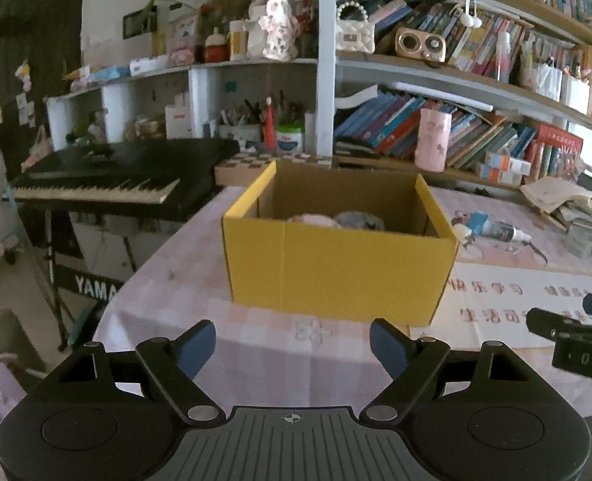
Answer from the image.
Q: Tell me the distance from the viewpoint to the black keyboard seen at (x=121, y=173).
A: Close to 28.4 in.
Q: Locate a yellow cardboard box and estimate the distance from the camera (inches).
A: (x=338, y=270), 11.7 in
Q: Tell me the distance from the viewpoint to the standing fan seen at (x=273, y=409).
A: I don't see the standing fan anywhere in the frame.
